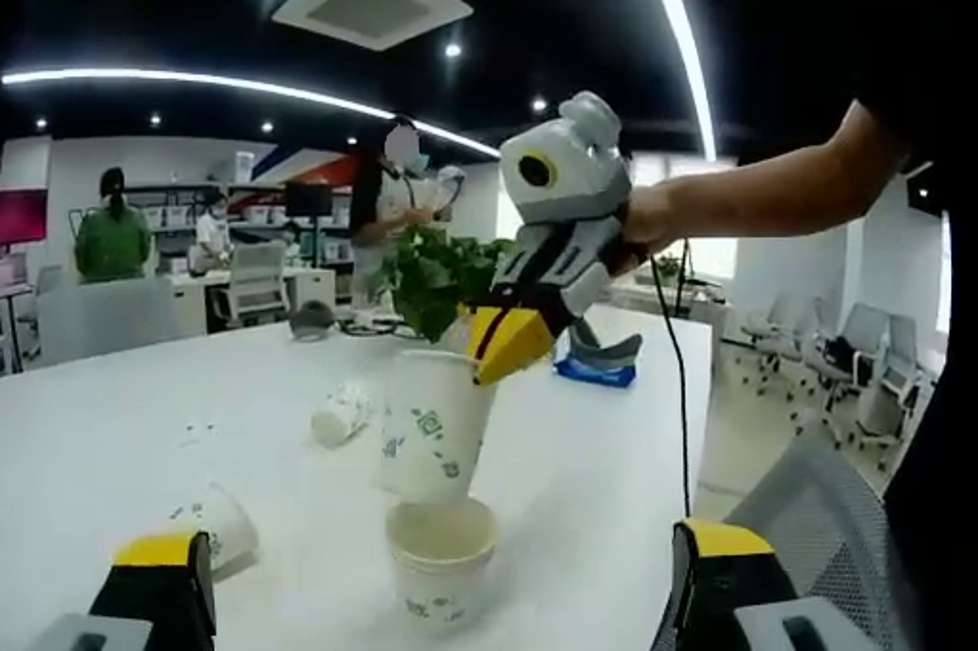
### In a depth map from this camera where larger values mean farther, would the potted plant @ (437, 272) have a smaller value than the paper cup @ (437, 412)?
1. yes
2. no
2

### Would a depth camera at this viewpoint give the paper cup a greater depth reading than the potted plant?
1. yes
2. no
2

